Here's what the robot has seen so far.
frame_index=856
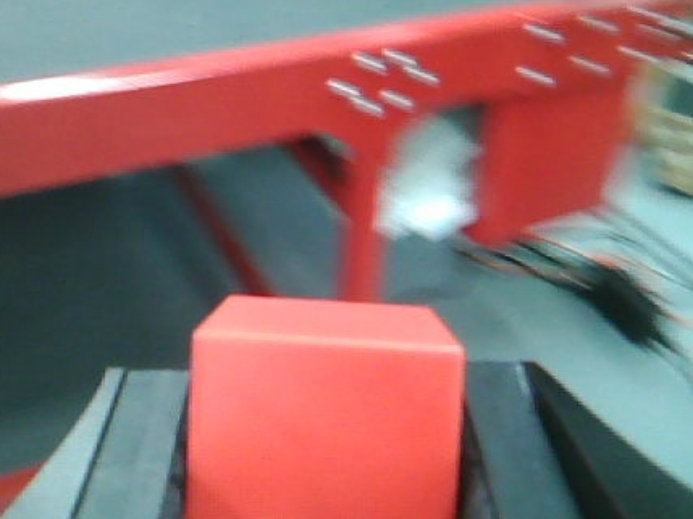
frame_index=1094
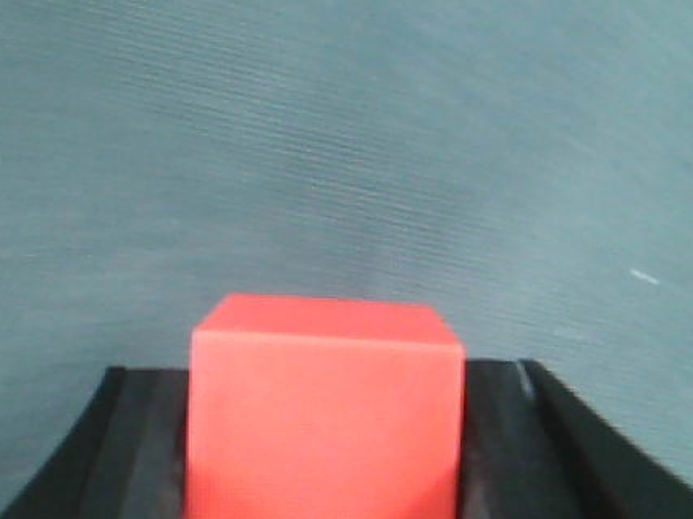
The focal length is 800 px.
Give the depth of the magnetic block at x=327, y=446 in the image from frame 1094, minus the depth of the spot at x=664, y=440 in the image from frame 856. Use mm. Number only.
-1294
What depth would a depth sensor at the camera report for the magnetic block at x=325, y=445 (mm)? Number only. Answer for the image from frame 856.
103
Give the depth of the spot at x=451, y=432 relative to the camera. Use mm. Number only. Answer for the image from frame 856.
103
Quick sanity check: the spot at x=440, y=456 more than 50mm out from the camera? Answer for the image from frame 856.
Yes.
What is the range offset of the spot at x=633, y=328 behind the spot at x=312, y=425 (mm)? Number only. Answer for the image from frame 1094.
71
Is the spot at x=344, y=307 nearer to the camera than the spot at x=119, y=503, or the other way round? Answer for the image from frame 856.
spot at x=119, y=503
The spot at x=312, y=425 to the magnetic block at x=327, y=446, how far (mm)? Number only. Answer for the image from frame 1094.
3
